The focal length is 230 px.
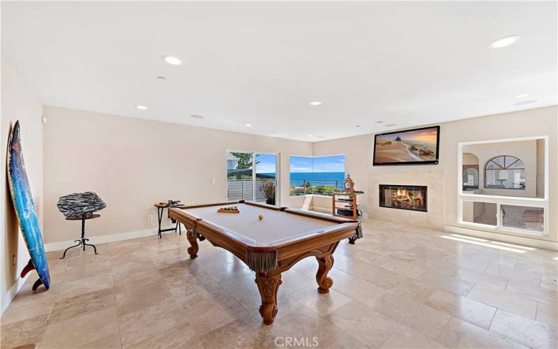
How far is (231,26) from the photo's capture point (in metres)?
1.78

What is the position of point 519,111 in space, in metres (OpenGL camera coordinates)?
(4.48, 1.18, -4.21)

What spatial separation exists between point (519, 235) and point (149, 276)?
20.9 feet

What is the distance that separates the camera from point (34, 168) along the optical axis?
10.9 ft

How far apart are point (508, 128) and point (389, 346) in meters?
4.95

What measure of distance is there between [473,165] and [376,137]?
2.42m

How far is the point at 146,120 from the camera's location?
4.78m

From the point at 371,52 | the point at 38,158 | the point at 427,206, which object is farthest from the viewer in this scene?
the point at 427,206

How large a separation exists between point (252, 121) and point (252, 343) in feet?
13.3

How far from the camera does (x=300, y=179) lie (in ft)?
26.9

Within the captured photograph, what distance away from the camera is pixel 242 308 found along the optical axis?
2.25 meters

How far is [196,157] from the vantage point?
215 inches

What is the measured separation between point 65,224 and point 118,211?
0.78 meters

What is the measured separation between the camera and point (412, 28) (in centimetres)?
180

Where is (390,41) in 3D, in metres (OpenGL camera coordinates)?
(0.97, 1.16, -1.97)

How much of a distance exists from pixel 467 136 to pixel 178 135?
6365mm

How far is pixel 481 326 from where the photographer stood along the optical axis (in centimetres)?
197

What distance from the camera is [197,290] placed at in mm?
2584

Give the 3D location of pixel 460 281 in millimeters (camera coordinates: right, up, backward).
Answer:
(2228, -1318, -2781)

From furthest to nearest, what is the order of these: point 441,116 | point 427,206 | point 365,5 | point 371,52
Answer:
point 427,206
point 441,116
point 371,52
point 365,5

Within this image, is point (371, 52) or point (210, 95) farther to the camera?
point (210, 95)

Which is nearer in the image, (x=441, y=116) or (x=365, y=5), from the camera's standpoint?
(x=365, y=5)

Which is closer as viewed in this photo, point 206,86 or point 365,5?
point 365,5
